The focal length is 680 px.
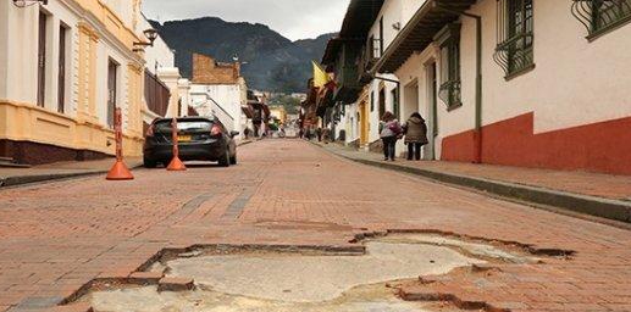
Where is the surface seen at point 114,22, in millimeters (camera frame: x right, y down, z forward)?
(-6503, -4318, 21852)

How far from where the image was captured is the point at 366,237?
195 inches

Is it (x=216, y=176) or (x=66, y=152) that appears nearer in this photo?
(x=216, y=176)

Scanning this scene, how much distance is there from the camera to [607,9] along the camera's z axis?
9761 mm

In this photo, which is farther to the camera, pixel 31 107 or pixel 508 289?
pixel 31 107

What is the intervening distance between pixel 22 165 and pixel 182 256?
11059mm

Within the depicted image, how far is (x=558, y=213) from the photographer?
6781 mm

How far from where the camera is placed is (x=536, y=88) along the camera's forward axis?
12279 mm

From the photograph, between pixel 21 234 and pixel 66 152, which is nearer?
pixel 21 234

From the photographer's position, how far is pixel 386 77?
28.9m

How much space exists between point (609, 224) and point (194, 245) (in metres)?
3.63

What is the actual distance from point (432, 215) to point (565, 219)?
1168 millimetres

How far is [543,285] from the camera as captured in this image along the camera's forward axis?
349cm

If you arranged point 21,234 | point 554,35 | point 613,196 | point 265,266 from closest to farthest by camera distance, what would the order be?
point 265,266 → point 21,234 → point 613,196 → point 554,35

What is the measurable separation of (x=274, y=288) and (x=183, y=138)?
1286 cm

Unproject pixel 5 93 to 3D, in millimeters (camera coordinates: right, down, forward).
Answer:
(-6223, -1264, 13460)

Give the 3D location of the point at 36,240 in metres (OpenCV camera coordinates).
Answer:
(-1.94, 0.59, 4.65)

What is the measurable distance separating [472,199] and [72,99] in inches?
487

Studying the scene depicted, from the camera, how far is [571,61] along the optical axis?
10855mm

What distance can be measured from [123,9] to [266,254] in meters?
20.7

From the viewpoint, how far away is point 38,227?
17.6 ft

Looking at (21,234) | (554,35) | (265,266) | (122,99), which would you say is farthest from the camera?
(122,99)

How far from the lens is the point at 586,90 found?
10.3 metres
